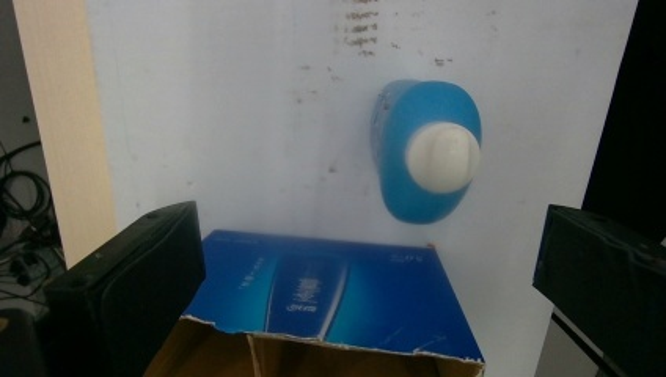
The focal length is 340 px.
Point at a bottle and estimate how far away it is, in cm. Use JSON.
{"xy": [428, 153], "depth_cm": 15.2}
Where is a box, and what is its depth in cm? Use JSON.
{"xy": [338, 294], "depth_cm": 27.3}
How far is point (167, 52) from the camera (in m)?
0.334
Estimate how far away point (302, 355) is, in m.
0.331
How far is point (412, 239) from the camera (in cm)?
36.9
